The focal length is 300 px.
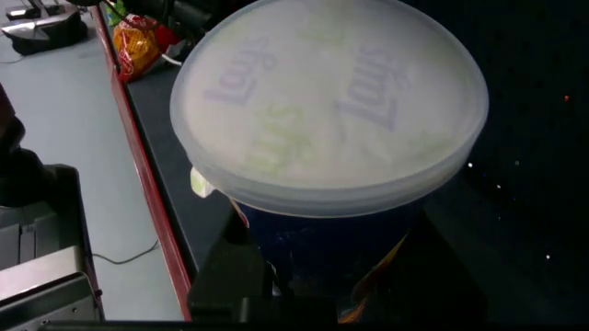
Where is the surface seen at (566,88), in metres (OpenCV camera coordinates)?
(0.207, -0.061, 0.228)

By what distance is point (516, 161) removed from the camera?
0.928ft

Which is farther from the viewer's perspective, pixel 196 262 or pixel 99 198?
pixel 99 198

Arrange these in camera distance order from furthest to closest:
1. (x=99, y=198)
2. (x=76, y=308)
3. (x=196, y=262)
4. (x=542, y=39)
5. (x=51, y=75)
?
1. (x=51, y=75)
2. (x=99, y=198)
3. (x=76, y=308)
4. (x=196, y=262)
5. (x=542, y=39)

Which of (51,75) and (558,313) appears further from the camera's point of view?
(51,75)

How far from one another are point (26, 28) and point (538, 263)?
3063mm

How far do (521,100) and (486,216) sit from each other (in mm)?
124

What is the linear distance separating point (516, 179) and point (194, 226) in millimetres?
333

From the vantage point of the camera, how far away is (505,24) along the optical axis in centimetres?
24.6

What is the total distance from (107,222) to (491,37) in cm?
148.3

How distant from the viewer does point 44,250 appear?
0.47 meters

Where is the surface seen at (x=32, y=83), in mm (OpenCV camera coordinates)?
(-1829, -594, 2058)

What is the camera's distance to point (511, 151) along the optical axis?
283mm

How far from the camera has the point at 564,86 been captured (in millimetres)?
228

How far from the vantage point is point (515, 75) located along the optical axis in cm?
25.5

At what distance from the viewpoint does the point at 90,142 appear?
1630 millimetres

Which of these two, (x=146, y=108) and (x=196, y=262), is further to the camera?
(x=146, y=108)

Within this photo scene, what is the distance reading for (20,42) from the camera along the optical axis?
7.042 ft

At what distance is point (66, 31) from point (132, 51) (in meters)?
2.41

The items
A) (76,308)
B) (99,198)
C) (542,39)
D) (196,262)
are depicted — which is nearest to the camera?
(542,39)

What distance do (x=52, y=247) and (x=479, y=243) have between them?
0.60 m

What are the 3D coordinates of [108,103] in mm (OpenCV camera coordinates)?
(-1159, -401, 1838)

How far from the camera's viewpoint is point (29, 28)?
7.036 feet
